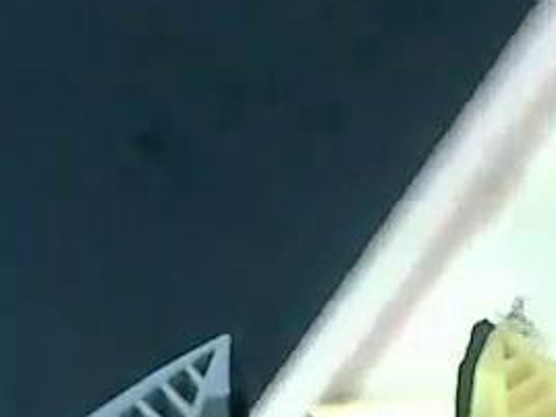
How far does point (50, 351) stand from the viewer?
27.9cm

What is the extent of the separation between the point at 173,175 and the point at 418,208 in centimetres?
8.8

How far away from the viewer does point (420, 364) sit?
0.641ft

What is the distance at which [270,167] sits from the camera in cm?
24.4

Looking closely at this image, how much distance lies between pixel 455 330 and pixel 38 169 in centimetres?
17.2

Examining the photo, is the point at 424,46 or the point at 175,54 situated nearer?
the point at 424,46

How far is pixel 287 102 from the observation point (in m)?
0.25

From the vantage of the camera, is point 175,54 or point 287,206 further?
point 175,54

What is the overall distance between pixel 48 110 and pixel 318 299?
0.14m

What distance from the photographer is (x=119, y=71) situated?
30.1 cm

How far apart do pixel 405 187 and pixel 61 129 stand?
142mm

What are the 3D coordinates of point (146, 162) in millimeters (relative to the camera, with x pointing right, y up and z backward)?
(-39, 13, -278)

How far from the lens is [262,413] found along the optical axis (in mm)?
215

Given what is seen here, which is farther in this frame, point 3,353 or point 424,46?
point 3,353

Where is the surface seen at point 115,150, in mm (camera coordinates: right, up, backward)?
(-50, 18, -290)

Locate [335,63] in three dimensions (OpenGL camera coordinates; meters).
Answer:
(0.015, 0.037, -0.240)

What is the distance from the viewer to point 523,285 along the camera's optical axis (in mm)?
186

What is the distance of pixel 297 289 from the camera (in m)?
0.23

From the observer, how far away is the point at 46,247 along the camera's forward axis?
297mm

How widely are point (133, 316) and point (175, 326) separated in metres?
0.02

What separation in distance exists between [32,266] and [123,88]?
63 millimetres
